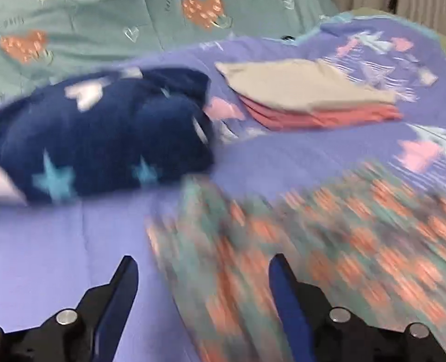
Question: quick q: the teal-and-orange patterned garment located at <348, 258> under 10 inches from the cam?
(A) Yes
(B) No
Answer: (A)

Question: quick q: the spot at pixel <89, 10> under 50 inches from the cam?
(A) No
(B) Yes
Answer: (B)

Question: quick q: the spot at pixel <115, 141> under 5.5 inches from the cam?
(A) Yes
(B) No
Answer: (B)

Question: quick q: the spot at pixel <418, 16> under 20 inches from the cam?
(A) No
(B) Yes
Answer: (A)

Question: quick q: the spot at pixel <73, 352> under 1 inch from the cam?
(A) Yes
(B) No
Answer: (B)

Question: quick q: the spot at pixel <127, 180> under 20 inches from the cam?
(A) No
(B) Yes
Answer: (B)

